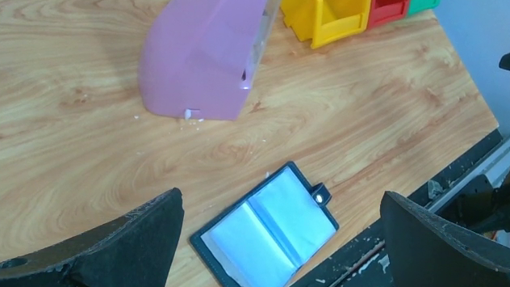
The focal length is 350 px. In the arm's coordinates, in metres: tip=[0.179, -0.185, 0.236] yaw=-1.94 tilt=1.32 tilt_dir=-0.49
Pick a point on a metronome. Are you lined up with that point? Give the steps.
Metronome: at (208, 35)
Going straight down, the gripper lands at: (176, 256)
Offset right in the picture: about -0.021 m (measured parallel to the ground, though from here the point appears right of the landing spot)
Offset up in the picture: about 0.159 m
Picture right, in the arm's axes = (cos(yaw), sin(yaw)) = (cos(-1.94), sin(-1.94)) = (-0.361, -0.933)
Picture up, in the arm's axes = (-sin(yaw), cos(yaw)) = (0.933, -0.361)
Move = offset right * picture right + offset up * picture up = -0.021 * (-0.361, -0.933) + 0.159 * (0.933, -0.361) = (0.156, -0.038) m
New position = tip + move = (0.179, -0.185) + (0.156, -0.038) = (0.335, -0.223) m
Length of the move = sqrt(0.156^2 + (-0.038)^2) = 0.161 m
Lined up (within 0.02 m)? 0.161 >= 0.02, so no
